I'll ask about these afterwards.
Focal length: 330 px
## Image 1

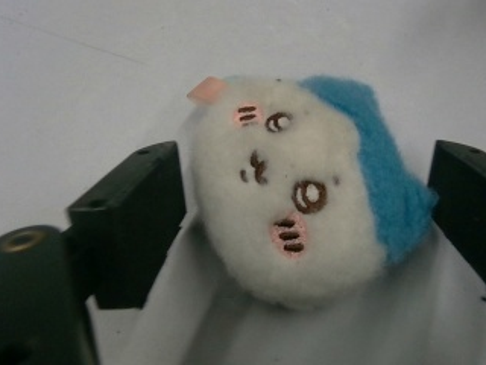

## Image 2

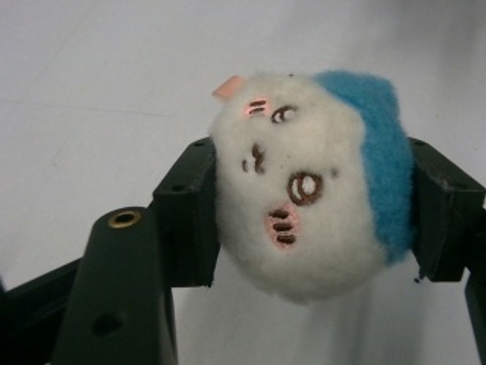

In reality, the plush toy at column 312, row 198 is 0.049 meters wide.
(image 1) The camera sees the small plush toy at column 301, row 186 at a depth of 0.076 meters.
